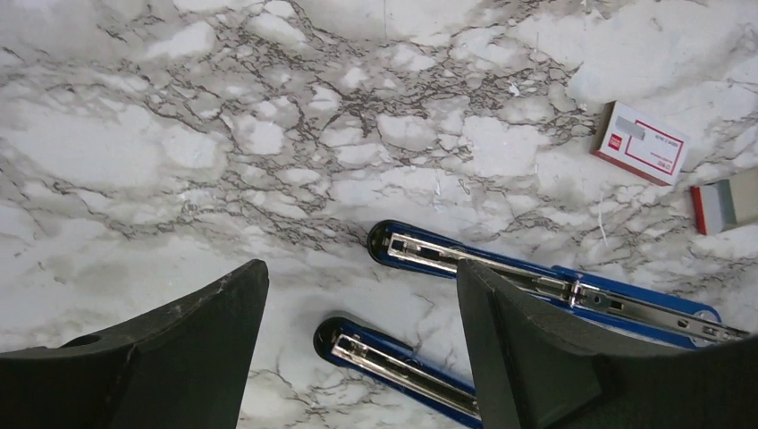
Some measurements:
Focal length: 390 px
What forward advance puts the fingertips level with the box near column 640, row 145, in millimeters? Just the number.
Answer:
136
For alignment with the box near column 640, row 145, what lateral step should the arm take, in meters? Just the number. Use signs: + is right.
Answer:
0.19
